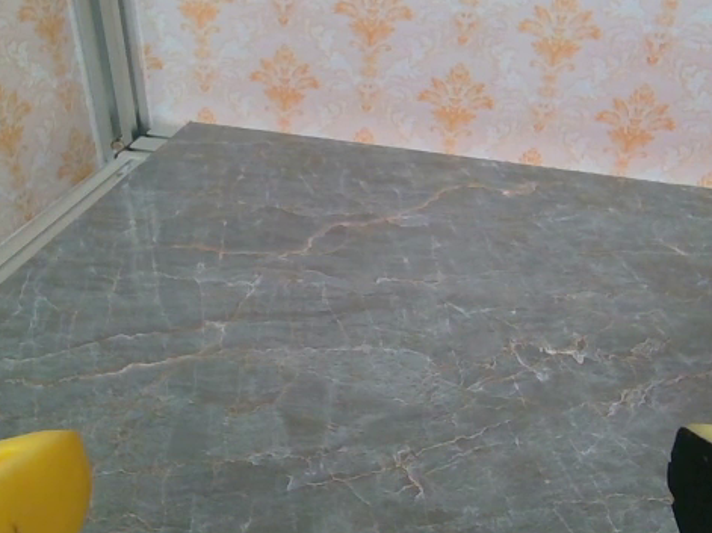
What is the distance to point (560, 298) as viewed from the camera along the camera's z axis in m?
0.33

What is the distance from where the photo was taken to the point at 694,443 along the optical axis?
87mm

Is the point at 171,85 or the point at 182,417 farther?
the point at 171,85

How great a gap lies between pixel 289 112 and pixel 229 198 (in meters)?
0.14

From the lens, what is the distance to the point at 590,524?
21.7 centimetres

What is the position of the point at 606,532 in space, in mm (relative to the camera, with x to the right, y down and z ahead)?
(90, 95, 215)

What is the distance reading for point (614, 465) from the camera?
0.780 ft

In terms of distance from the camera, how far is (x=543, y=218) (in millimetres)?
396

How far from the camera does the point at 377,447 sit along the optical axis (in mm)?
240

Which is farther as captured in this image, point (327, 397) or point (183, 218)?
point (183, 218)

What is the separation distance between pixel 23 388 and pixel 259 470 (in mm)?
112

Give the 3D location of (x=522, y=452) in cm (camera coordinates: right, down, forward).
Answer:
(6.7, 7.5, 24.1)

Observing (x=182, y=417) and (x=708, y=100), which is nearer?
(x=182, y=417)

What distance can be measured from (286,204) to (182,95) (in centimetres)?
19.5

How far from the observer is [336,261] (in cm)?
34.4

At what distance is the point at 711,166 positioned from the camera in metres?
0.46

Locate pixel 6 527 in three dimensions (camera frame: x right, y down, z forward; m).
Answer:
(-0.045, 0.034, 0.079)

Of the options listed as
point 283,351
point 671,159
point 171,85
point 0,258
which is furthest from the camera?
point 171,85

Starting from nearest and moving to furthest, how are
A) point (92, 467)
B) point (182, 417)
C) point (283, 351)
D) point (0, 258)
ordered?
point (92, 467), point (182, 417), point (283, 351), point (0, 258)

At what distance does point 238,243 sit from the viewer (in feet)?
1.16

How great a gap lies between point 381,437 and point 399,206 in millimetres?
192

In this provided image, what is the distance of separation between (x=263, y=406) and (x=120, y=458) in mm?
58

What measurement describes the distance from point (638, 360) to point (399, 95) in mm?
286
